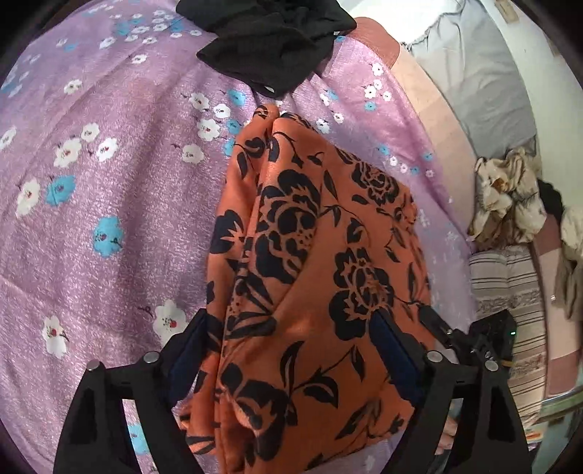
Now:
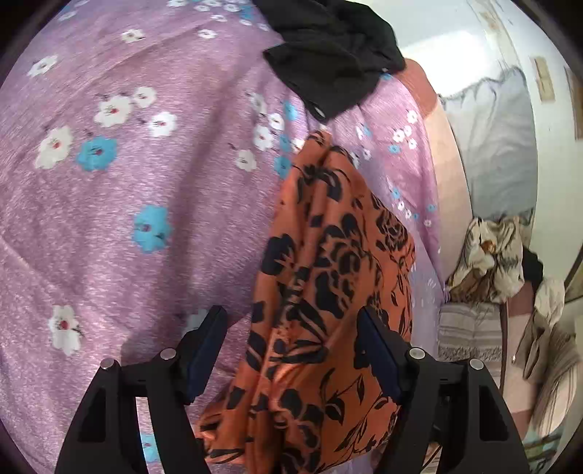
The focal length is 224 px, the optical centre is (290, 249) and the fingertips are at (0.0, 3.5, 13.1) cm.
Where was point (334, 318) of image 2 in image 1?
[280, 283]
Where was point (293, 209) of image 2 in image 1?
[236, 184]
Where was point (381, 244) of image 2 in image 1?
[361, 198]
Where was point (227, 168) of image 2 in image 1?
[173, 166]
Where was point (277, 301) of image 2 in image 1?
[230, 278]
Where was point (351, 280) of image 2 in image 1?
[300, 239]
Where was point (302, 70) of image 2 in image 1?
[241, 57]
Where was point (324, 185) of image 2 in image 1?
[268, 152]
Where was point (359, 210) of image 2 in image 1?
[317, 166]
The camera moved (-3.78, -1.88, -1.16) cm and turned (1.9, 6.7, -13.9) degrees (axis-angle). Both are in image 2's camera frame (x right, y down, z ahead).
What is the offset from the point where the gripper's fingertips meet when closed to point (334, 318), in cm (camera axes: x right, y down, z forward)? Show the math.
Match in image 1: (280, 283)
Lens distortion: small
Without the rotation = (280, 283) rotated by (-1.9, -6.7, 13.9) degrees = (245, 284)
Shift in x = 245 - 334 = -89 px
Pixels from centre = 245 - 290 = -45 px
Depth = (focal length × move right - pixels from centre × move ahead) / shift = (224 × (-3.78) - (-45) × (-1.16)) / (-89) = (-846.72 - 52.2) / (-89) = -898.92 / (-89) = 10.1 cm
Right of the camera = (x - centre x) × depth / focal length = (334 - 290) × 10.1 / 224 = 2.0 cm
Down from the camera = (y - centre y) × depth / focal length = (318 - 249) × 10.1 / 224 = 3.1 cm
Offset = (right, down, depth) - fingertips = (2.0, 3.1, 10.1) - (0.0, 3.5, 13.1) = (2.0, -0.4, -3.0) cm
Between the fingers? maybe
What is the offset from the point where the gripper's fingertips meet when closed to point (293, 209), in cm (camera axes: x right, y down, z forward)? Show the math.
Match in image 1: (236, 184)
Lens distortion: small
Without the rotation = (236, 184) rotated by (-1.9, -6.7, 13.9) degrees = (225, 176)
Shift in x = 225 - 293 = -68 px
Pixels from centre = 225 - 290 = -65 px
Depth = (focal length × move right - pixels from centre × move ahead) / shift = (224 × (-3.78) - (-65) × (-1.16)) / (-68) = (-846.72 - 75.4) / (-68) = -922.12 / (-68) = 13.6 cm
Right of the camera = (x - centre x) × depth / focal length = (293 - 290) × 13.6 / 224 = 0.2 cm
Down from the camera = (y - centre y) × depth / focal length = (209 - 249) × 13.6 / 224 = -2.4 cm
Offset = (right, down, depth) - fingertips = (0.2, -2.4, 13.6) - (0.0, 3.5, 13.1) = (0.2, -5.9, 0.5) cm
Between the fingers? no
